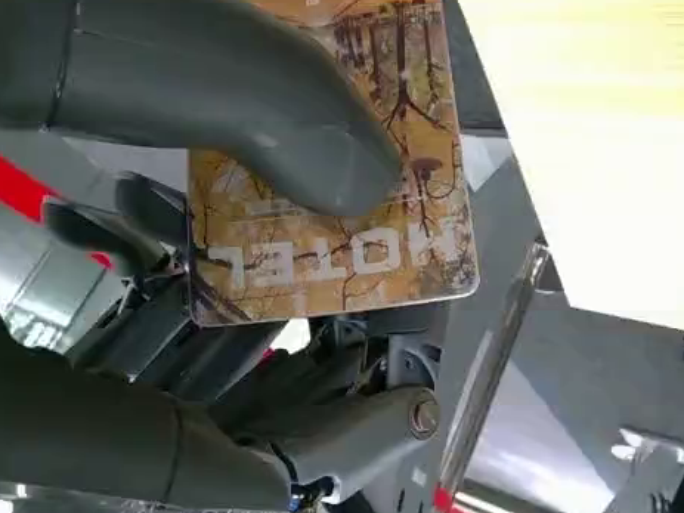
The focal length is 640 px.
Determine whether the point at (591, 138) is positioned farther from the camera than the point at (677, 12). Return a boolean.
True

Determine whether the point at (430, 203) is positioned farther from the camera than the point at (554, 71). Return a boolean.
False

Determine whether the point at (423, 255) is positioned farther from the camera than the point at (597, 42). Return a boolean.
False

